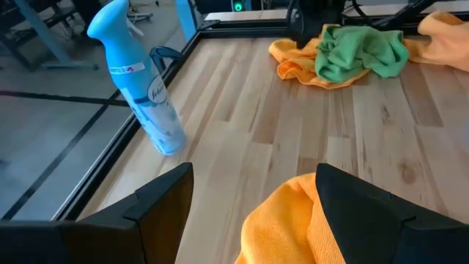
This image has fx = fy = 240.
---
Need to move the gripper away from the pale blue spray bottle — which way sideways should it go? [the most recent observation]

right

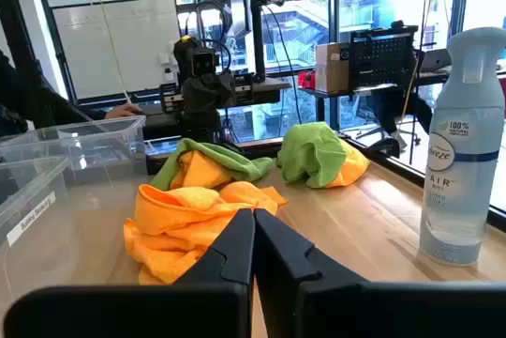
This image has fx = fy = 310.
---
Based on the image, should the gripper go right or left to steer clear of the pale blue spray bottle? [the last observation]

left

